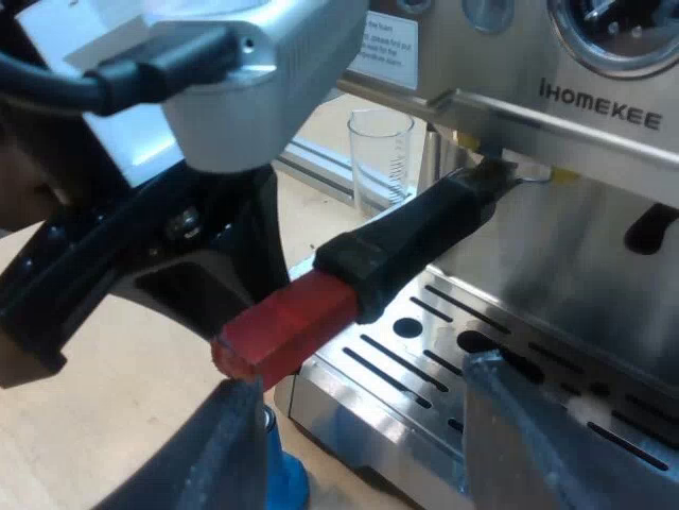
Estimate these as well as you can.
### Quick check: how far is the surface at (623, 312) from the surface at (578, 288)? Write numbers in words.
Three centimetres.

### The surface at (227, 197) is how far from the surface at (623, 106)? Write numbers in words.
Twelve centimetres.

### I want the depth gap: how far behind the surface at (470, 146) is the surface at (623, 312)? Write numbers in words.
Ten centimetres.

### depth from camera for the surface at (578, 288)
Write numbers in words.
Thirty-seven centimetres.

